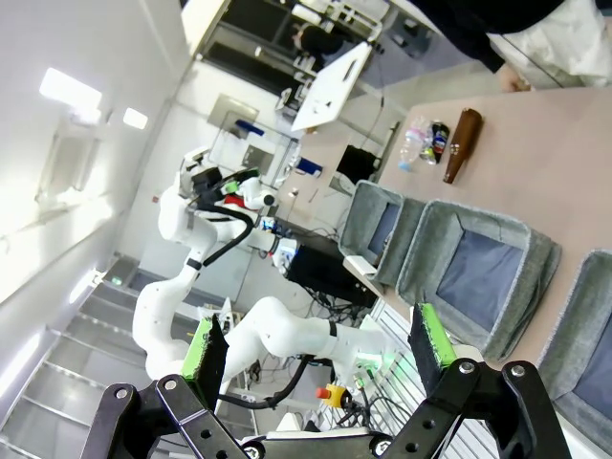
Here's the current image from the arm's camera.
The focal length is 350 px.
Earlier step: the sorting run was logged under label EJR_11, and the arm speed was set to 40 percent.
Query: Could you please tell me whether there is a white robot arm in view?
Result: Yes, a white robot arm is in view.
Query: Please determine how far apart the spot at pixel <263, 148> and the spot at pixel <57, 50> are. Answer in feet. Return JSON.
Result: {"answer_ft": 13.1}
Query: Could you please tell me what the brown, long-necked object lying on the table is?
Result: It is a brown bottle.
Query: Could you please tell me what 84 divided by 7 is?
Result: 84 divided by 7 is 12.
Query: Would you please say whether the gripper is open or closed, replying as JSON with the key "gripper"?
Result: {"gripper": "open"}
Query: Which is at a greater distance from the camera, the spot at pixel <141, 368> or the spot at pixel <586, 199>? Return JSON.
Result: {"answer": "spot at pixel <141, 368>"}
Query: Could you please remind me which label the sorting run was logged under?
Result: The sorting run was logged under label EJR_11.
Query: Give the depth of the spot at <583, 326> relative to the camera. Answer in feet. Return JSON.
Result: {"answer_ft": 1.2}
